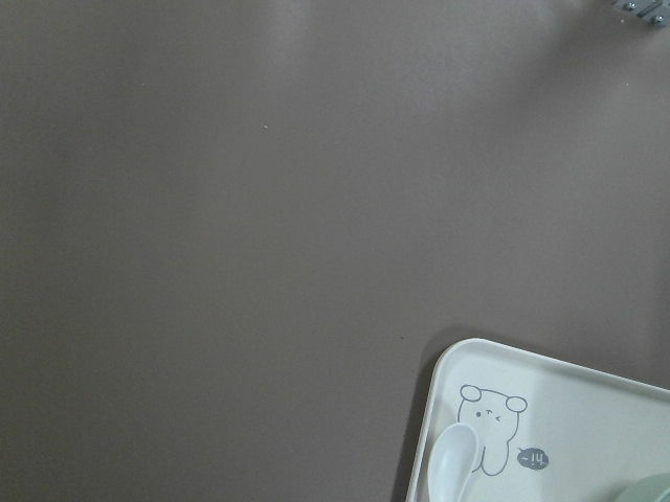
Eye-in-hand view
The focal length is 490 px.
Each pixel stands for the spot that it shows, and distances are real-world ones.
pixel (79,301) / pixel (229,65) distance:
192 millimeters
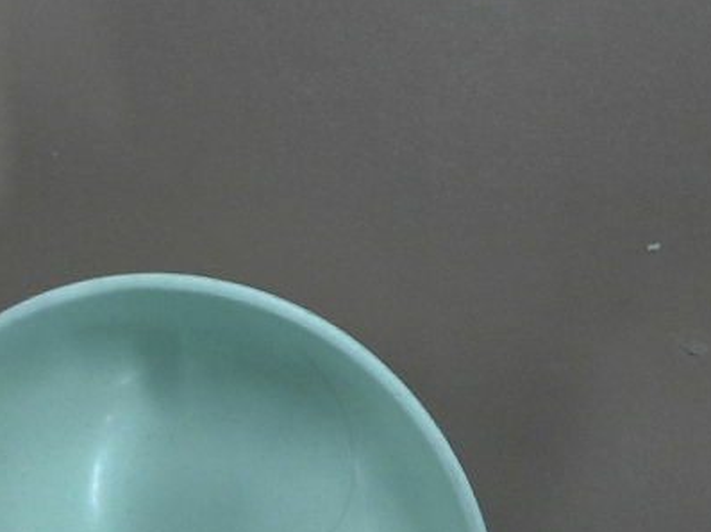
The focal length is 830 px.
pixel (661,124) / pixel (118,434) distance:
161 millimeters
